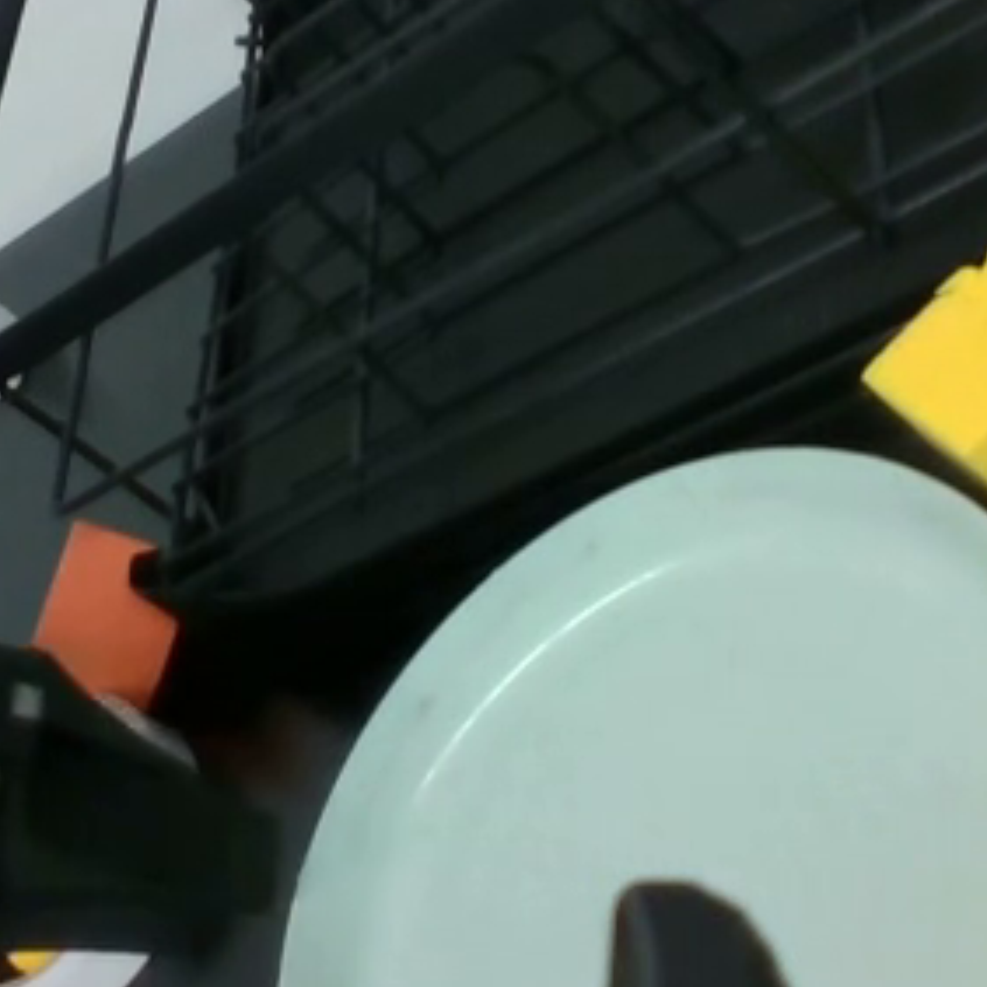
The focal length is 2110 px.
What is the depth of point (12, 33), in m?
0.642
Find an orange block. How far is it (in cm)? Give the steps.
Pixel: (103, 607)
Edge pixels: (46, 594), (176, 637)
Apparent span = √((176 - 46)² + (637 - 594)²) = 137 px
Physical span ≈ 3.8 cm
Depth = focal length · physical span / apparent span = 2110 · 3.8 / 137 = 58.5 cm
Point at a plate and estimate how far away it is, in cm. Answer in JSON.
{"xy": [698, 803], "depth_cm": 43.6}
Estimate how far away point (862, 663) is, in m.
0.423
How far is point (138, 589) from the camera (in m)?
0.585
